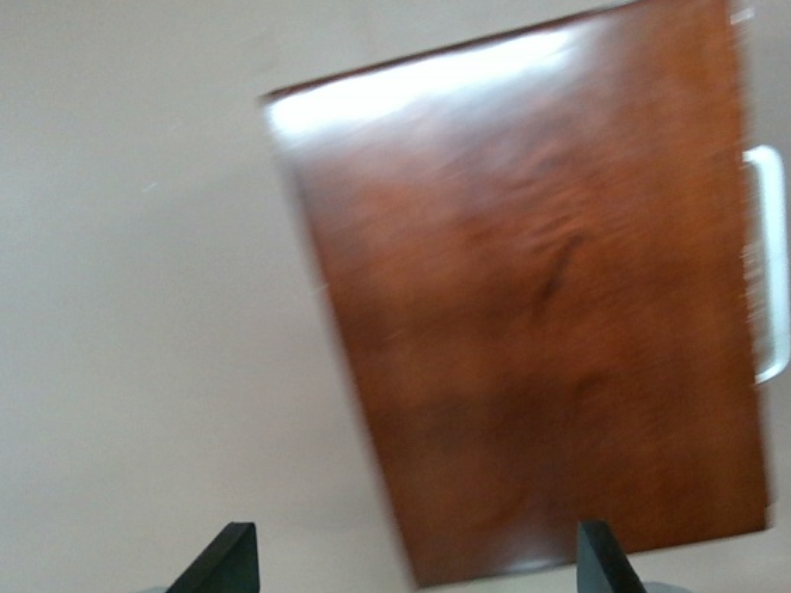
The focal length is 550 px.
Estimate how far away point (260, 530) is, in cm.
62.5
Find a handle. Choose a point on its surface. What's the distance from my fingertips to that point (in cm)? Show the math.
Where the fingertips would meet: pixel (419, 542), depth: about 16.4 cm
Handle: pixel (763, 158), depth: about 49.5 cm
Ahead = object depth - fingertip depth = 49.5 - 16.4 = 33.1 cm
Right of the fingertips: about 29.4 cm
Down from the fingertips: about -22.6 cm
Straight-line distance = sqrt(ahead^2 + right^2 + down^2) = sqrt(33.1^2 + 29.4^2 + (-22.6)^2) = 49.7 cm
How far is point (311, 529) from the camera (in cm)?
62.4
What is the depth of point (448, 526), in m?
0.377
